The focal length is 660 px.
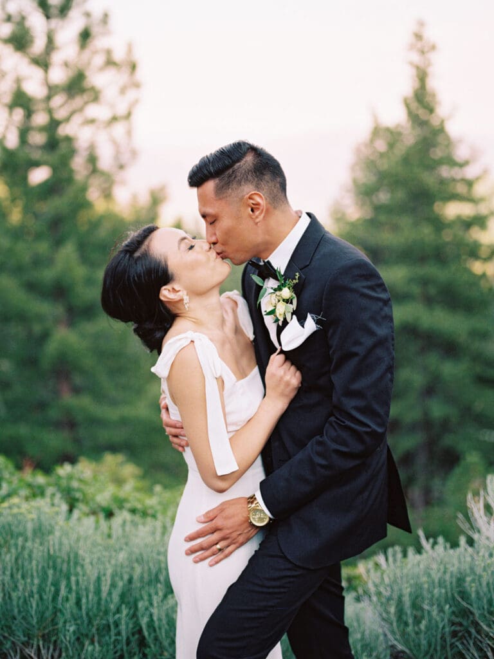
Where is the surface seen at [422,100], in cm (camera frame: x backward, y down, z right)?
(-2070, -719, 551)

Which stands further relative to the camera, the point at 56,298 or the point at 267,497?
the point at 56,298

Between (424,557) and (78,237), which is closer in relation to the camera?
(424,557)

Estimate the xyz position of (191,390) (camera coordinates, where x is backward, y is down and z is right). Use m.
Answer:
(-2.50, 0.23, -0.21)

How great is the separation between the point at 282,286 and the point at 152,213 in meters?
14.9

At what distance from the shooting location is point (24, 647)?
3.31 meters

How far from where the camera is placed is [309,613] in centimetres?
277

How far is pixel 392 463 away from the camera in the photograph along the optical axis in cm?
301

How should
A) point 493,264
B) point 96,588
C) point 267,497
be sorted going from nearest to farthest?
point 267,497 → point 96,588 → point 493,264

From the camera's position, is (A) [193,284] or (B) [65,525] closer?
(A) [193,284]

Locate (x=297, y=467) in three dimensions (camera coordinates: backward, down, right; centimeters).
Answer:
(-249, 52, 19)

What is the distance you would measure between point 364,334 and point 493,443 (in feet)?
63.7

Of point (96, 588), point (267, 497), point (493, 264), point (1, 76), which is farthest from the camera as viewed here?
point (493, 264)

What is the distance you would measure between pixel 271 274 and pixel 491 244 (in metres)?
19.5

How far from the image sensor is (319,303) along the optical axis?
255cm

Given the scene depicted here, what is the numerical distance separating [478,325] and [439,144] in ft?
19.0

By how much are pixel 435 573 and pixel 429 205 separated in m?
18.5

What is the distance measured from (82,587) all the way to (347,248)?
2155mm

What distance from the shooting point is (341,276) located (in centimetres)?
247

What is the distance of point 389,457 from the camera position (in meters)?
3.01

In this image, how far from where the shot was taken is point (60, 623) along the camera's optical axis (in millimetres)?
3232

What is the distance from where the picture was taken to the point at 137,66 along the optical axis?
53.8 feet

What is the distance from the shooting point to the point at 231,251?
9.28 feet
